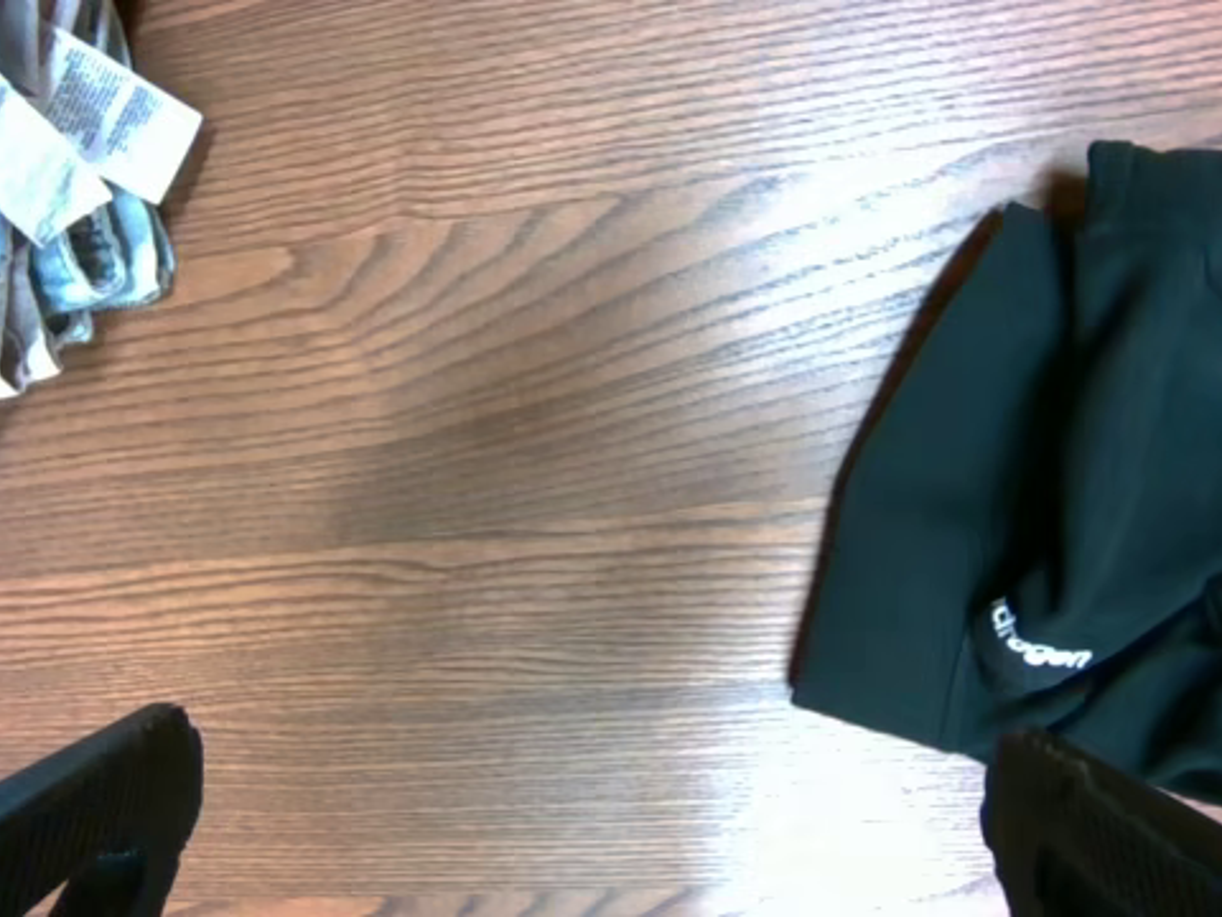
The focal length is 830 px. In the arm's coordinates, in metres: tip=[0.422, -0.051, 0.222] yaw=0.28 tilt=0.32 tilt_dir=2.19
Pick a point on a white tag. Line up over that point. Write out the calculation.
White tag: pixel (128, 126)
Where the gripper would land: (661, 459)
Gap right in the image ≈ -0.186 m
Gap up in the image ≈ 0.118 m
Image right, in the arm's axes = (cos(yaw), sin(yaw)) = (cos(0.28), sin(0.28)) = (0.961, 0.276)
Image up, in the arm's axes = (-sin(yaw), cos(yaw)) = (-0.276, 0.961)
Move = gap right · image right + gap up · image up = -0.186 · (0.961, 0.276) + 0.118 · (-0.276, 0.961) = (-0.211, 0.062) m
Goal = tip + move = (0.422, -0.051) + (-0.211, 0.062) = (0.211, 0.011) m
Length of the move = √((-0.211)² + 0.062²) = 0.220 m
Lined up already (within 0.02 m)? 0.220 ≥ 0.02, so no
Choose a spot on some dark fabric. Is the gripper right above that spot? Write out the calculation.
Dark fabric: pixel (1118, 559)
Where the gripper would land: (661, 459)
Gap right in the image ≈ 0.149 m
Gap up in the image ≈ -0.022 m
Image right, in the arm's axes = (cos(yaw), sin(yaw)) = (cos(0.28), sin(0.28)) = (0.961, 0.276)
Image up, in the arm's axes = (-sin(yaw), cos(yaw)) = (-0.276, 0.961)
Move = gap right · image right + gap up · image up = 0.149 · (0.961, 0.276) + (-0.022) · (-0.276, 0.961) = (0.149, 0.020) m
Goal = tip + move = (0.422, -0.051) + (0.149, 0.020) = (0.571, -0.031) m
Length of the move = √(0.149² + 0.020²) = 0.150 m
Lined up (within 0.02 m)? 0.150 ≥ 0.02, so no
